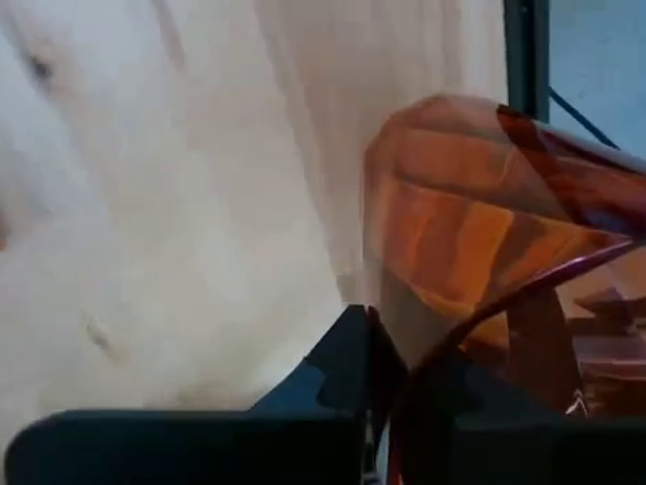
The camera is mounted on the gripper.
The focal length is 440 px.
[request] By how much does the camera's distance to pixel x=105, y=51 exceed its distance to pixel x=389, y=342? Answer in a sentence.
[reply] Subtracting the depth of pixel x=389, y=342 from that of pixel x=105, y=51 gives 8.2 centimeters.
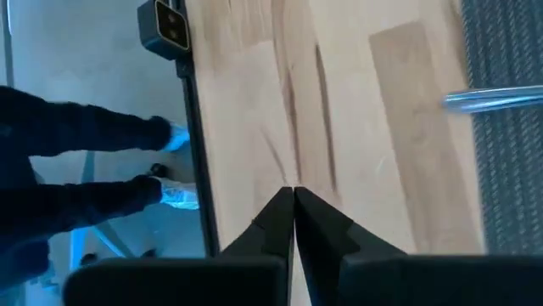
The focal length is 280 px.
[request] By how much does the camera's distance to pixel x=16, y=35 exceed its distance to pixel x=261, y=26? Answer in a sentence.
[reply] Subtracting the depth of pixel x=261, y=26 from that of pixel x=16, y=35 gives 127.3 centimeters.
